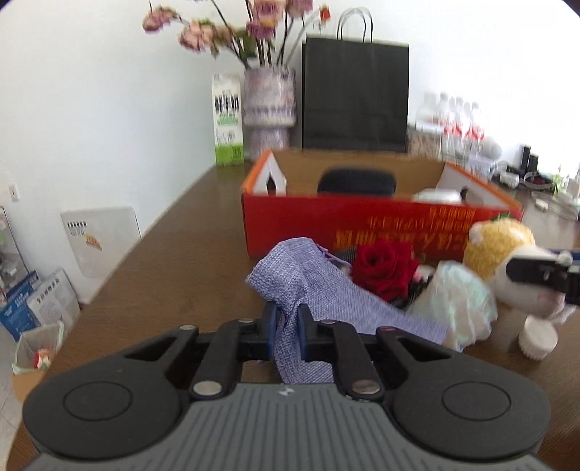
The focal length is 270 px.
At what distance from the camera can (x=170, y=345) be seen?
0.268 feet

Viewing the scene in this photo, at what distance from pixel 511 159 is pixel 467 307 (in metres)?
0.943

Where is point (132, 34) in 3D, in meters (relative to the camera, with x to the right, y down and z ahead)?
(-0.475, -0.636, 0.538)

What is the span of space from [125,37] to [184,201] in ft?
2.170

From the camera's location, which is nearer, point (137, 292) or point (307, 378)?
point (307, 378)

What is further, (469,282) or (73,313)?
(73,313)

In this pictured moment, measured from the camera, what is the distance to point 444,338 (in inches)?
5.28

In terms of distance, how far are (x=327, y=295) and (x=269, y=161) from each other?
0.907 feet

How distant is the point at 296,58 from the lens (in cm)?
59.0

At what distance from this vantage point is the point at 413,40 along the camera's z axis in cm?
54.4

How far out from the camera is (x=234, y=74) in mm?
569

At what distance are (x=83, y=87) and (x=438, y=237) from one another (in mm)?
1059

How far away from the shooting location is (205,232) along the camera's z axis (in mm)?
333

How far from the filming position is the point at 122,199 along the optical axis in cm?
81.6

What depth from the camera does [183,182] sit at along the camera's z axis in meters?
0.784

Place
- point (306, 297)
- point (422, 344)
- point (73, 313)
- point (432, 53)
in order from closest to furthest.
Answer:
point (422, 344) < point (306, 297) < point (432, 53) < point (73, 313)

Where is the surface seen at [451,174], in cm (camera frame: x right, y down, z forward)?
(28.7, -11.8, 40.2)

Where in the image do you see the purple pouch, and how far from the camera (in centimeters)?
(308, 286), 16.7 centimeters
